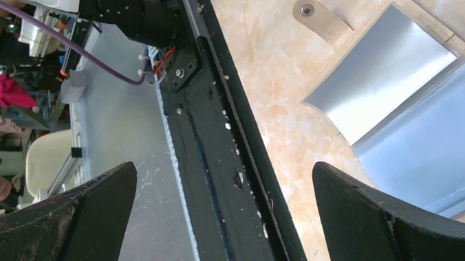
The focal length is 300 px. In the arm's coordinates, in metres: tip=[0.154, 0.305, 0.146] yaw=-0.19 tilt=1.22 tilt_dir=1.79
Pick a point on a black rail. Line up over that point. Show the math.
Black rail: pixel (215, 132)
Spot straight below the gripper: (346, 171)
Gap right in the picture ≈ -0.168 m
Gap up in the picture ≈ 0.050 m
Picture right, in the arm's axes = (cos(yaw), sin(yaw)) = (cos(-0.19), sin(-0.19)) = (0.982, -0.189)
Picture up, in the arm's axes = (-sin(yaw), cos(yaw)) = (0.189, 0.982)
Move = gap right × picture right + gap up × picture up = -0.168 × (0.982, -0.189) + 0.050 × (0.189, 0.982) = (-0.156, 0.081) m
Goal = tip + move = (0.154, 0.305) + (-0.156, 0.081) = (-0.002, 0.386) m
Distance to move = √((-0.156)² + 0.081²) = 0.176 m
Lined up already (within 0.02 m)? 0.176 ≥ 0.02, so no
